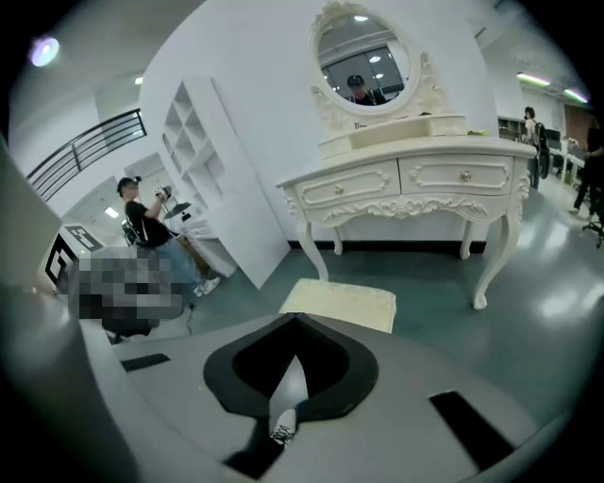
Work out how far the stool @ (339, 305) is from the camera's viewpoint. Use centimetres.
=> About 38.9 centimetres from the camera.
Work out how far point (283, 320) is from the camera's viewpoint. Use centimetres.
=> About 9.4 centimetres from the camera.
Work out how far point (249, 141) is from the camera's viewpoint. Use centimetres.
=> About 92.0 centimetres from the camera.
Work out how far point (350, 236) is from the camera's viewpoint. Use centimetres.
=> About 105.4 centimetres from the camera.
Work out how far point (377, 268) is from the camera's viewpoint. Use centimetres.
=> About 87.8 centimetres from the camera.
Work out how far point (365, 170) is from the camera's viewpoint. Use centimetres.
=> About 39.1 centimetres from the camera.
